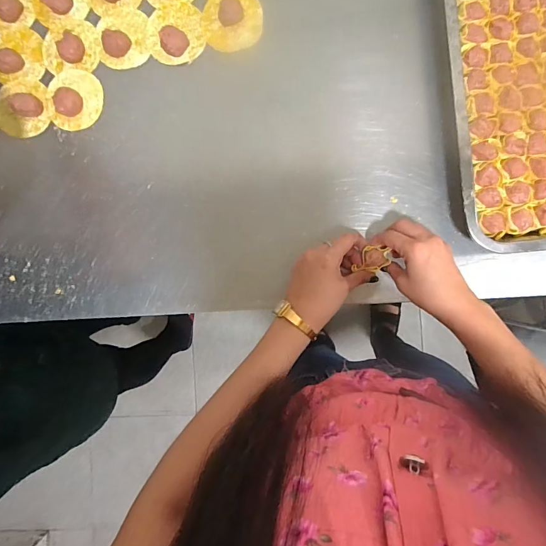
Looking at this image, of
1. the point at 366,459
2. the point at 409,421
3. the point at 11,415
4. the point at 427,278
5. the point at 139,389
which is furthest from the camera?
the point at 139,389

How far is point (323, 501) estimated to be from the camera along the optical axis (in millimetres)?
192

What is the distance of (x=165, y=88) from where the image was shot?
49.3 cm

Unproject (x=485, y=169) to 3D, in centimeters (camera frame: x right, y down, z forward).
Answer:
(24.9, -12.2, 41.8)

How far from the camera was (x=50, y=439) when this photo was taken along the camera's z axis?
62.3 cm

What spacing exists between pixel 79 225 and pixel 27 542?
1.430 meters

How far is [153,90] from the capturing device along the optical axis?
0.494 m

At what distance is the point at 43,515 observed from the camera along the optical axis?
1399mm

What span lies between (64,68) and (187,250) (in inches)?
12.04

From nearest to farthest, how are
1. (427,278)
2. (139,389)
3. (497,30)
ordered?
(427,278) → (497,30) → (139,389)

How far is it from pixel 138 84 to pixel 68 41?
0.110 m

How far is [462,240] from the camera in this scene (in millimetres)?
458

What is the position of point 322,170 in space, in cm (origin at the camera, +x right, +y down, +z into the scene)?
(6.5, -13.5, 47.4)

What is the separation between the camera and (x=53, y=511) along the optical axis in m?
1.420

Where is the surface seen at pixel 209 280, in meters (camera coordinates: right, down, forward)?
(-0.084, 0.010, 0.500)

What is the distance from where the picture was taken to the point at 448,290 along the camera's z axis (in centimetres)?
36.3

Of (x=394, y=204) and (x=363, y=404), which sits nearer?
(x=363, y=404)

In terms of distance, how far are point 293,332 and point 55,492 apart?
1.500 metres

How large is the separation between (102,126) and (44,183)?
115 mm

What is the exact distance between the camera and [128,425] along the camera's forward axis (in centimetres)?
135.3

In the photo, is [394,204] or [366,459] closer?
[366,459]

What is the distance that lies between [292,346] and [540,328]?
692 millimetres

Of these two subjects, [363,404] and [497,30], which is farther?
[497,30]
